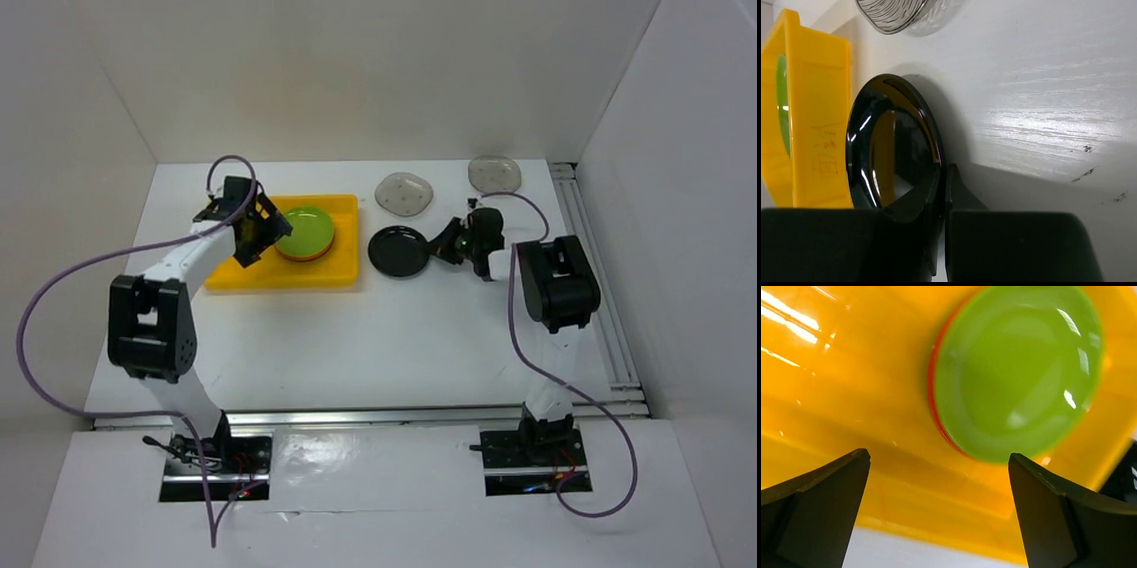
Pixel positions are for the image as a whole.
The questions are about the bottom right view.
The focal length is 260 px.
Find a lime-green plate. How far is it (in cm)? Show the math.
Position in the image: (1020, 366)
Edges: (954, 444), (1081, 290)
Size in pixels = sqrt((1081 - 954)**2 + (444 - 290)**2) = 200 px
True size ~ 15.3 cm
Depth = focal length * true size / size in pixels = 260 * 15.3 / 200 = 19.9 cm
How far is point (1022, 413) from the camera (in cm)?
23.4
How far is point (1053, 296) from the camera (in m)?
0.196
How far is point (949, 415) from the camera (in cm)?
20.5
